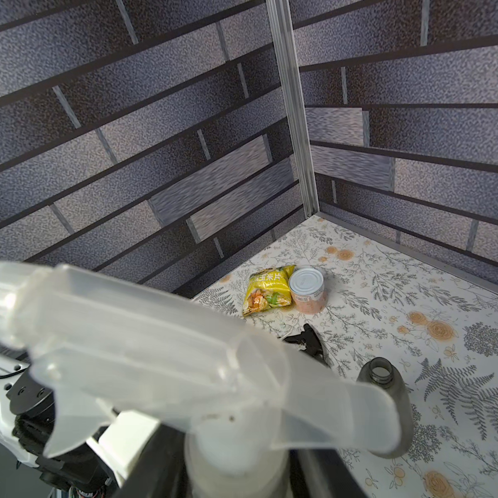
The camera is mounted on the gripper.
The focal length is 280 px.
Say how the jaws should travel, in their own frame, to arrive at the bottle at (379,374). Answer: right 17.3 cm, then down 18.8 cm, then forward 17.9 cm
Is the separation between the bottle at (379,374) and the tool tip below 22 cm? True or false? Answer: false
